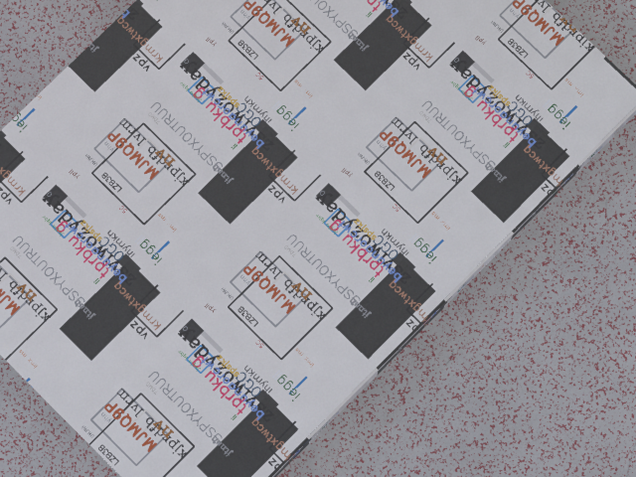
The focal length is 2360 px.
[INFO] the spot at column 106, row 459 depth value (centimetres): 82
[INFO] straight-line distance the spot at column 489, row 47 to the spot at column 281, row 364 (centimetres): 14
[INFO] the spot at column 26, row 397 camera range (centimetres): 84
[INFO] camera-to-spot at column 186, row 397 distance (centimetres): 82
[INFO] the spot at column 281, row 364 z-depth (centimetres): 82
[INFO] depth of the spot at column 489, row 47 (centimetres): 84
